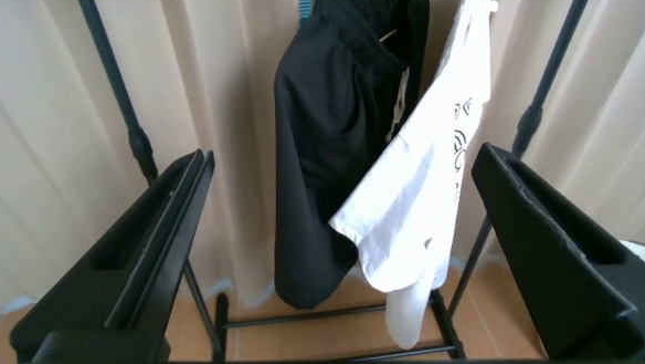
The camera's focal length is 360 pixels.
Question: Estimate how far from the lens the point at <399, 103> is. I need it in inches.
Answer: 21.9 in from the camera.

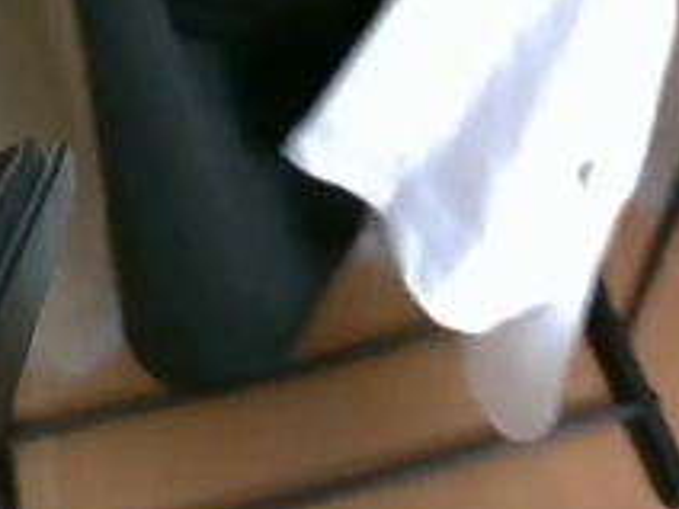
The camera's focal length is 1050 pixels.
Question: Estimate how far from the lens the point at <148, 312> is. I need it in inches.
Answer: 22.5 in from the camera.

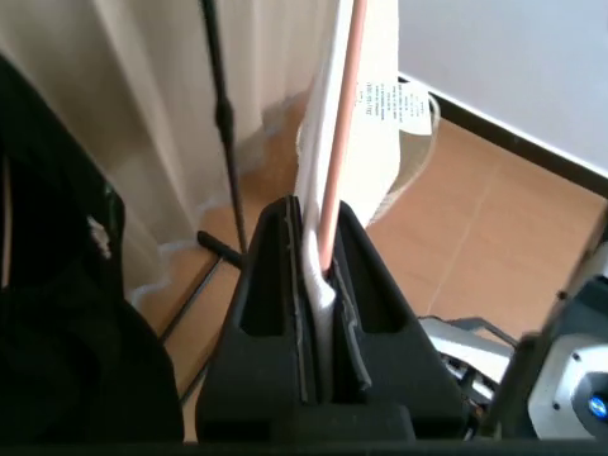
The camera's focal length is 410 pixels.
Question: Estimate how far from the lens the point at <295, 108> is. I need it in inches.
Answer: 64.9 in from the camera.

